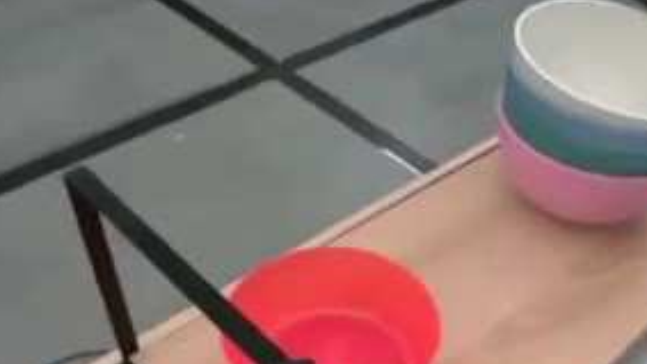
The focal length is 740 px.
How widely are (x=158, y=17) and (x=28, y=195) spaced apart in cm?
86.9

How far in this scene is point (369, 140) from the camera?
2.07 m

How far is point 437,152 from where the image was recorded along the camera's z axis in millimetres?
2047

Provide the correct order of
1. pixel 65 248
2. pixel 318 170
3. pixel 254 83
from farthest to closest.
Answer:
1. pixel 254 83
2. pixel 318 170
3. pixel 65 248

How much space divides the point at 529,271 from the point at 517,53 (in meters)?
0.15

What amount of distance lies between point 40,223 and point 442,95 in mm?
1149

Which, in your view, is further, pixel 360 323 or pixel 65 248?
pixel 65 248

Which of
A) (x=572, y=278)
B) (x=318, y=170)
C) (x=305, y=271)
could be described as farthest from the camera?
(x=318, y=170)

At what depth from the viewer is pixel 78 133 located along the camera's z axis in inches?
80.94

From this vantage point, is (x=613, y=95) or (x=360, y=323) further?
(x=613, y=95)

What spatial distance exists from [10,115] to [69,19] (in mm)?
507

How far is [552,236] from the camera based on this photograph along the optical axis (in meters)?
0.53

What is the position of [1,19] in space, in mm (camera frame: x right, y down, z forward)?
(-928, -469, 2476)

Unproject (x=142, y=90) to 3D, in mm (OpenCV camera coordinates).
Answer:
(-480, -245, 2221)

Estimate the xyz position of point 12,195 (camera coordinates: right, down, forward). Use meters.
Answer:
(-0.697, 0.040, 1.873)

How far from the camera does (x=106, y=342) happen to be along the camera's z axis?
1.55 metres

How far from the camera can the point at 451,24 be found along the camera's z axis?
2603 millimetres

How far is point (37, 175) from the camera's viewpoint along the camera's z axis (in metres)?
1.93

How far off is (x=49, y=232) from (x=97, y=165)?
24.0cm

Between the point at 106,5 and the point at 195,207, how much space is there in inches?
39.70

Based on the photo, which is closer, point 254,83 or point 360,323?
point 360,323

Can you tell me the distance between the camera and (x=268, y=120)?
6.982ft

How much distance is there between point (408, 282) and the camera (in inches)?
17.04
